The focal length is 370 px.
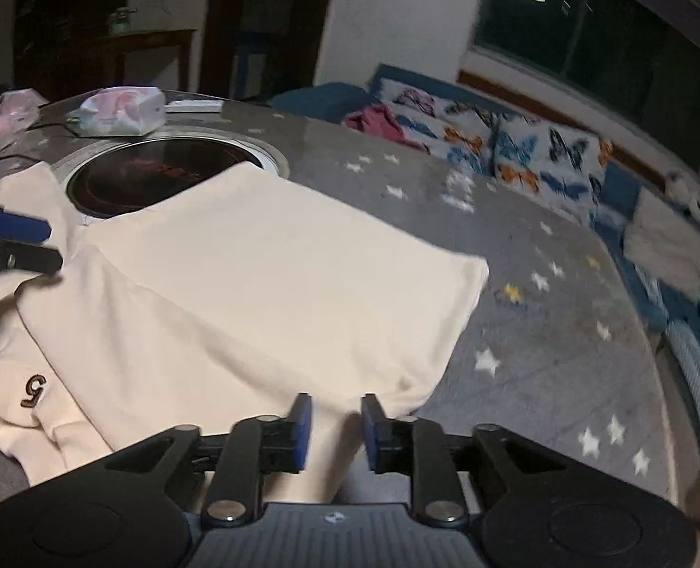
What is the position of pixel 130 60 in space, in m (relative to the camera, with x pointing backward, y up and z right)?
(-2.065, 1.756, -1.634)

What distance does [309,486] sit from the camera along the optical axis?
0.416 ft

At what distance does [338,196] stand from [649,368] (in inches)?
15.06

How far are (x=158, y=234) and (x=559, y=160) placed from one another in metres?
1.803

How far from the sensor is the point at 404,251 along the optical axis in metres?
0.313

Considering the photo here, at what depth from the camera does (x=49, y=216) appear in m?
0.260

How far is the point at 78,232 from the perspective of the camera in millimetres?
226

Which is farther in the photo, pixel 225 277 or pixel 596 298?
pixel 596 298

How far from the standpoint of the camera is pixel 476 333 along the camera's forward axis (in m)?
0.262

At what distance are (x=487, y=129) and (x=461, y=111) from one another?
15.3 cm

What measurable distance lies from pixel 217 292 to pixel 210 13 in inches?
99.66

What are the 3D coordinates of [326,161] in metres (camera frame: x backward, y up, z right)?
(-0.462, 0.160, -0.030)

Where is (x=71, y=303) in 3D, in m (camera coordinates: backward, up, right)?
(-0.182, -0.009, -0.173)

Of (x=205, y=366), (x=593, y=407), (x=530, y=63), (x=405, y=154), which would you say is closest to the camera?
(x=205, y=366)

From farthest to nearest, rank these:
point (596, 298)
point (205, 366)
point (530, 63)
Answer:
point (530, 63) → point (596, 298) → point (205, 366)

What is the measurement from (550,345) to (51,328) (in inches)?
14.15

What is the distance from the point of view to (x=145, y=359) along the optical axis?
170 millimetres

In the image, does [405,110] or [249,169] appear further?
[405,110]

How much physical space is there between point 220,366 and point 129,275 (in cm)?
10.2

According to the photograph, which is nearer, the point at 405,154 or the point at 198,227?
the point at 198,227

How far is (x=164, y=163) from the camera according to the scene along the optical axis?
387mm

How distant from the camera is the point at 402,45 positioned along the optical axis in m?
1.683

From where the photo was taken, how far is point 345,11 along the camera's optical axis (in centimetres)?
164.1
